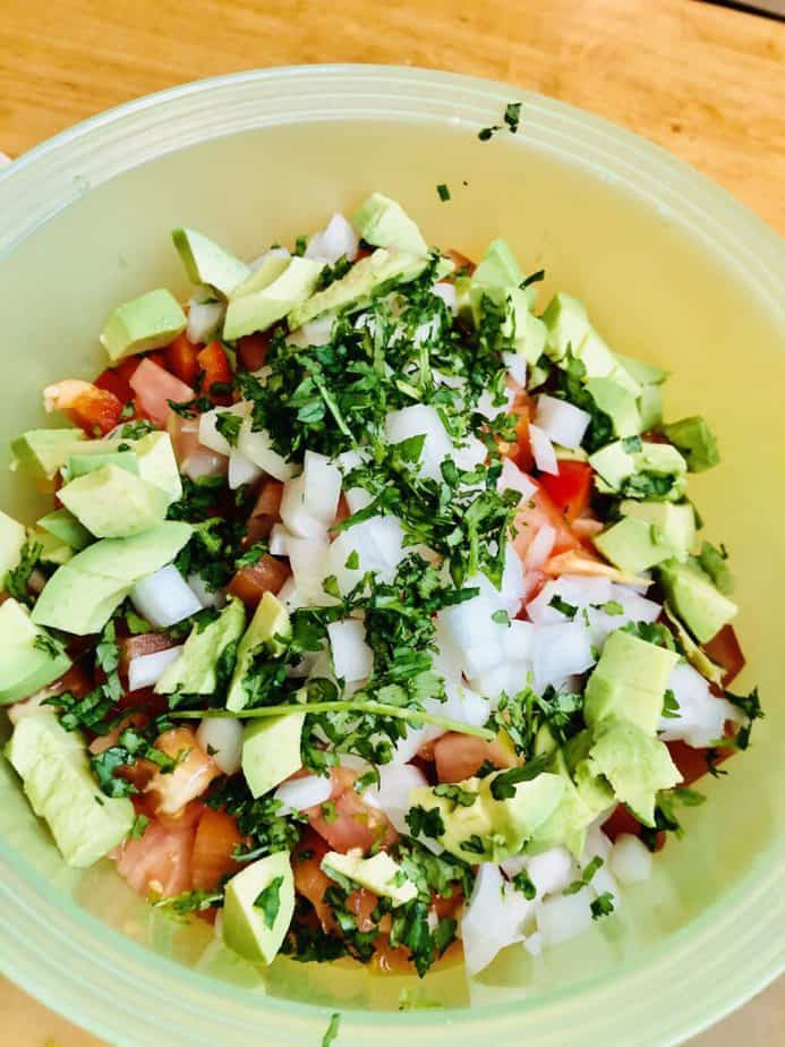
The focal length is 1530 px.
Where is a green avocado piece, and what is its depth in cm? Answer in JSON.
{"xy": [105, 578], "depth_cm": 33.4}
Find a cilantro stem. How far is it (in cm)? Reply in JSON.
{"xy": [341, 708], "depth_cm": 32.4}
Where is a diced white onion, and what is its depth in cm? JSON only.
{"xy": [164, 597], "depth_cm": 34.2}
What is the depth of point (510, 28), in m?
0.439
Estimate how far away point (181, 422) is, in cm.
36.5
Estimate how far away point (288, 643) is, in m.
0.332
